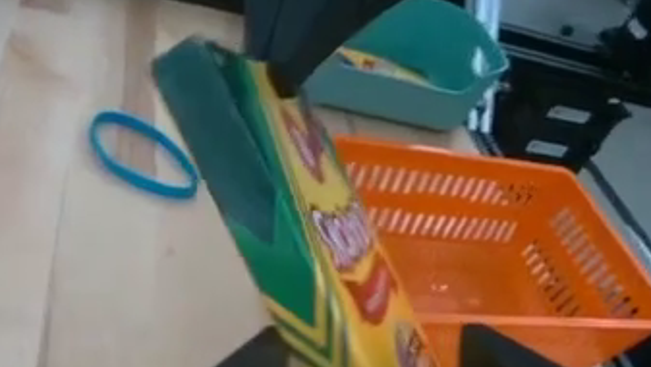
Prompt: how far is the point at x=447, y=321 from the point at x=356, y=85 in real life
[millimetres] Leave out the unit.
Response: 225

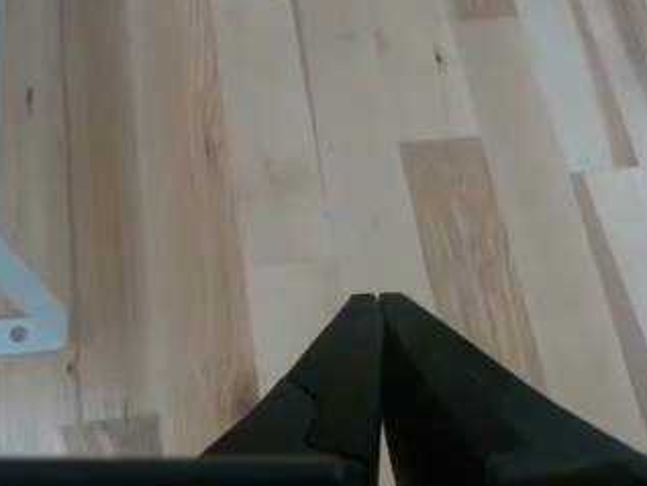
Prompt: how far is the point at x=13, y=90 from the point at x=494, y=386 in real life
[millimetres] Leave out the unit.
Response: 316

